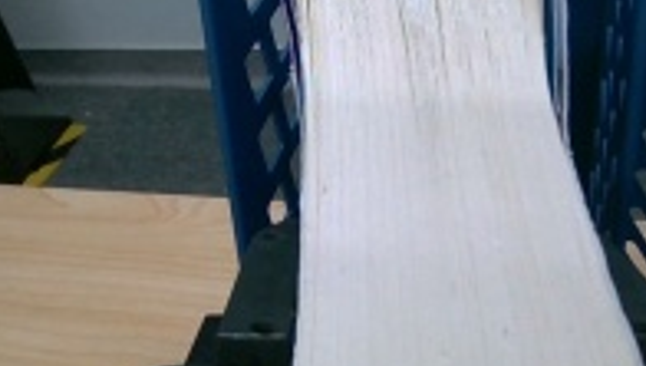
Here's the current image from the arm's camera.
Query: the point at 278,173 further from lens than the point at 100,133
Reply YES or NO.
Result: NO
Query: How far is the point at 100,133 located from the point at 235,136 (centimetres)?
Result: approximately 152.7 cm
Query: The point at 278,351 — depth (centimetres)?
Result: approximately 7.9 cm
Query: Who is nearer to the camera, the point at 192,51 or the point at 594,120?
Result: the point at 594,120
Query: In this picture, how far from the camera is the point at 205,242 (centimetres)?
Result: approximately 44.1 cm
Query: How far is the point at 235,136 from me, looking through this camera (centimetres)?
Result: approximately 16.2 cm
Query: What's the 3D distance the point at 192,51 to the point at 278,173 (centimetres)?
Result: approximately 152.9 cm
